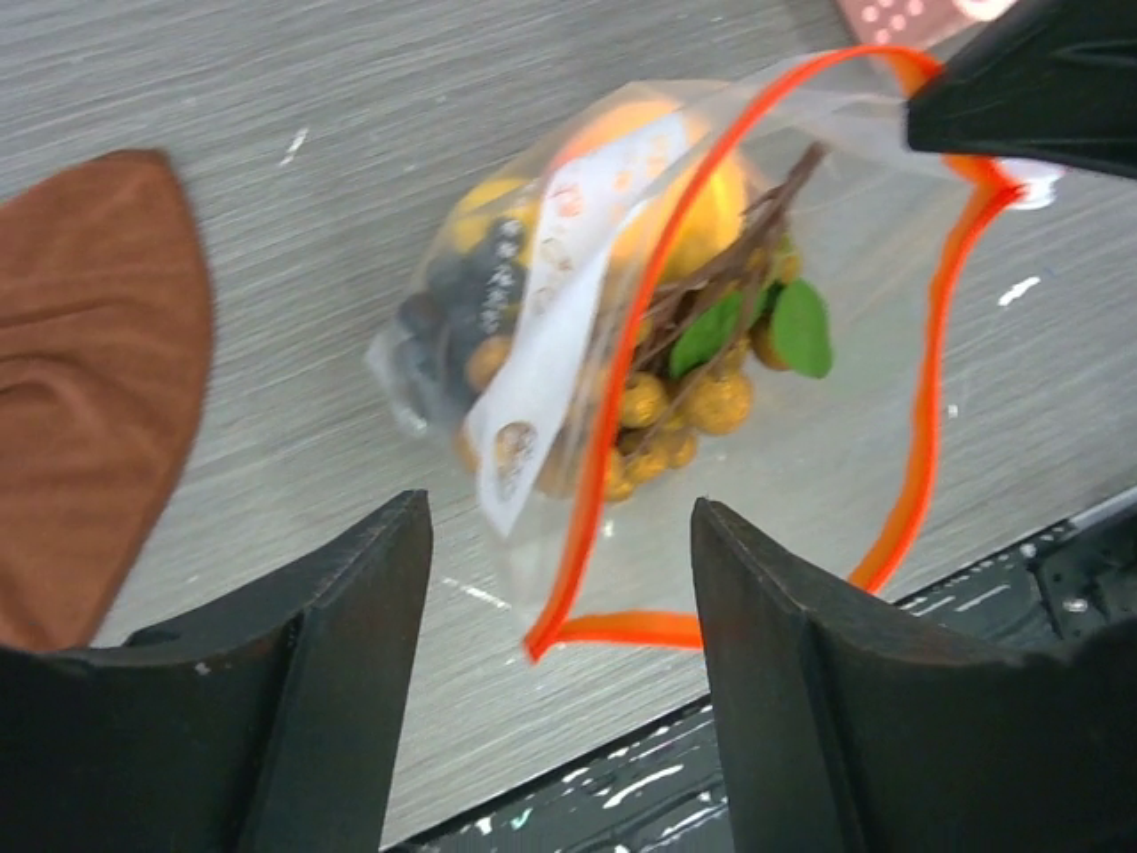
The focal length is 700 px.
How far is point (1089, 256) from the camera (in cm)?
45.9
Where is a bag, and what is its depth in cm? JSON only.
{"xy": [684, 306], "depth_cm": 25.2}
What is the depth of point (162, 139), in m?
0.360
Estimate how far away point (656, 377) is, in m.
0.263
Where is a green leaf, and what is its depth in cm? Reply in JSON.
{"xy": [800, 324], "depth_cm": 27.0}
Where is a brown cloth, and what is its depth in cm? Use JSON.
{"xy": [103, 276], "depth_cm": 35.0}
